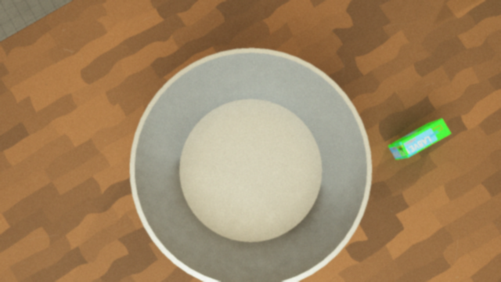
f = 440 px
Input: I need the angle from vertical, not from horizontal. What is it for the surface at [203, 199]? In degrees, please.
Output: 90 degrees.
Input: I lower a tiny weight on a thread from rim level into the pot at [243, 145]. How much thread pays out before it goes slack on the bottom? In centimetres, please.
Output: 8.5 centimeters.
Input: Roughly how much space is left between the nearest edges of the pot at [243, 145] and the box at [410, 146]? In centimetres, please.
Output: 5.4 centimeters.
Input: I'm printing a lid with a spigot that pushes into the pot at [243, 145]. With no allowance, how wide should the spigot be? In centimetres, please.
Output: 21.1 centimeters.
